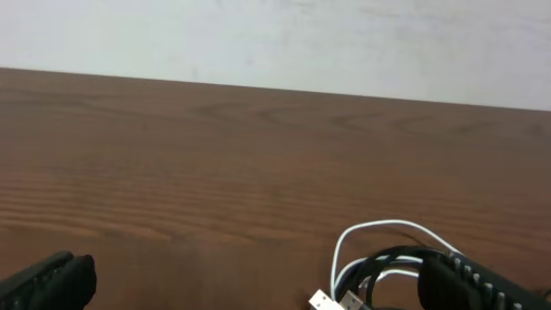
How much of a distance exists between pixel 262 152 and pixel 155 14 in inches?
10.44

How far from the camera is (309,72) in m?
0.579

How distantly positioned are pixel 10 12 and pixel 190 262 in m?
0.474

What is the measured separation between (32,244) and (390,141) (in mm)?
430

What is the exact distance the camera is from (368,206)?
381 millimetres

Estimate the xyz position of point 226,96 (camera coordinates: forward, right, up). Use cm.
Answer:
(55.5, -7.7, 9.1)

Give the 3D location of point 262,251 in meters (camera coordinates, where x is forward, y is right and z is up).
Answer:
(0.312, -0.011, -0.083)

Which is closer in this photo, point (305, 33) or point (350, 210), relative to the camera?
point (350, 210)

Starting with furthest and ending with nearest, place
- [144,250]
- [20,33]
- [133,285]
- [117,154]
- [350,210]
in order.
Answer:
[20,33]
[117,154]
[350,210]
[144,250]
[133,285]

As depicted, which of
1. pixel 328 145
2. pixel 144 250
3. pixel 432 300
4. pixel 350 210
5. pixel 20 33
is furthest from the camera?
pixel 20 33

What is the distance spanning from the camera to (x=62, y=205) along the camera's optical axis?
0.325m

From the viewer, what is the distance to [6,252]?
0.275 metres

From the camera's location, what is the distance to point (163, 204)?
1.129 ft

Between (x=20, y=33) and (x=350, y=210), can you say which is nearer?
(x=350, y=210)

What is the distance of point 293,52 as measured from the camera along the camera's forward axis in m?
0.559

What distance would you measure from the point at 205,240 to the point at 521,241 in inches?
12.22

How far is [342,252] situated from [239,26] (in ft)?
1.198

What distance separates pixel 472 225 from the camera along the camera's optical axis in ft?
1.241

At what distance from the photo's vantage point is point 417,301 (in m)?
0.291

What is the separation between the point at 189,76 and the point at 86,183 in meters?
0.267

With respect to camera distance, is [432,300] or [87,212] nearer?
[432,300]

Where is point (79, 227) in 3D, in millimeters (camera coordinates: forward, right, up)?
(307, -172, -63)

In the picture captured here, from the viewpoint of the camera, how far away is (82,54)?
21.02 inches
